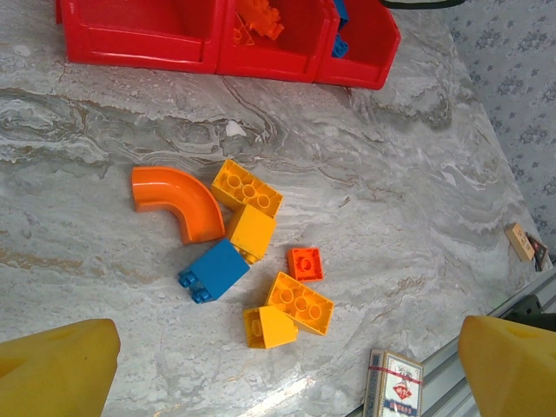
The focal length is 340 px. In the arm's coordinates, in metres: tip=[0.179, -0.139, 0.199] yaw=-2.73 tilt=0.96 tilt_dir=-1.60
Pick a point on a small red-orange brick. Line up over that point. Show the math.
Small red-orange brick: at (306, 263)
Where the gripper would land: (150, 342)
Gap right in the image ≈ 0.132 m
Gap up in the image ≈ 0.072 m
Image right, in the arm's axes = (cos(yaw), sin(yaw)) = (cos(-2.73), sin(-2.73)) = (-0.916, -0.400)
Image up, in the arm's axes = (-sin(yaw), cos(yaw)) = (0.400, -0.916)
Move = gap right · image right + gap up · image up = 0.132 · (-0.916, -0.400) + 0.072 · (0.400, -0.916) = (-0.092, -0.119) m
Target = tip + move = (0.179, -0.139) + (-0.092, -0.119) = (0.087, -0.258) m
Distance to move = √((-0.092)² + (-0.119)²) = 0.150 m
Already lined up (within 0.02 m)? 0.150 ≥ 0.02, so no
